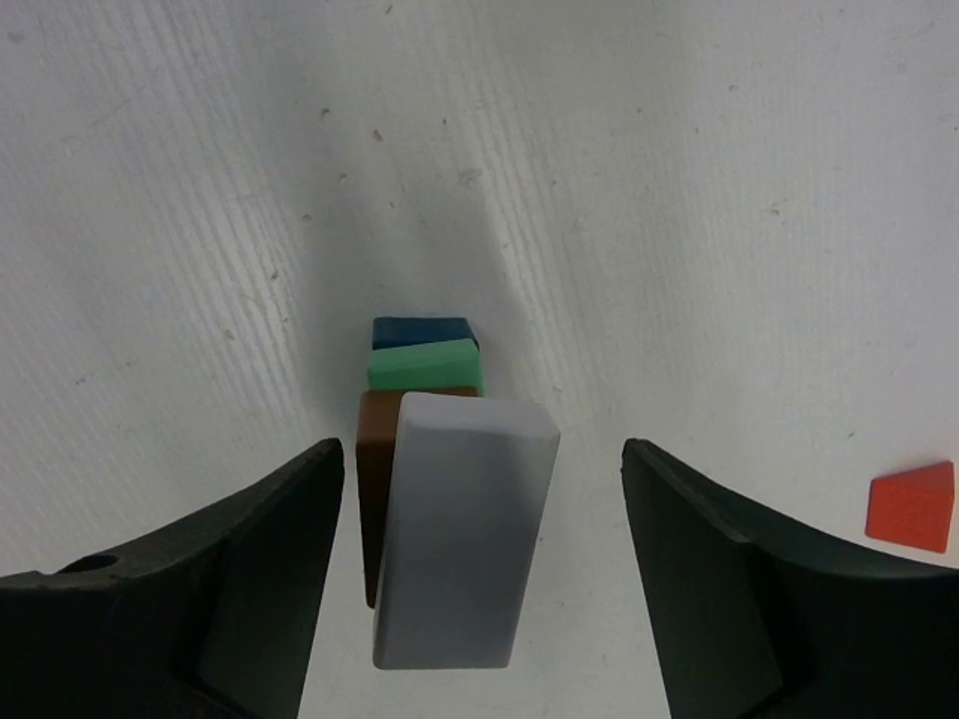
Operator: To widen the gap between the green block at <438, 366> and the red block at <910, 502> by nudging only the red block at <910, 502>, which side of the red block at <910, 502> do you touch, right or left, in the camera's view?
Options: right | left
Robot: left
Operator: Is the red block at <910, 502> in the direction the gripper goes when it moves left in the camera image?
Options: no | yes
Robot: no
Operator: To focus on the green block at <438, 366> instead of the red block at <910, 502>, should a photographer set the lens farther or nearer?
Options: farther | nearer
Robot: nearer
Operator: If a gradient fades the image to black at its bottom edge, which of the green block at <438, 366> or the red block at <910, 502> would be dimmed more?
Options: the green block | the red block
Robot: the red block
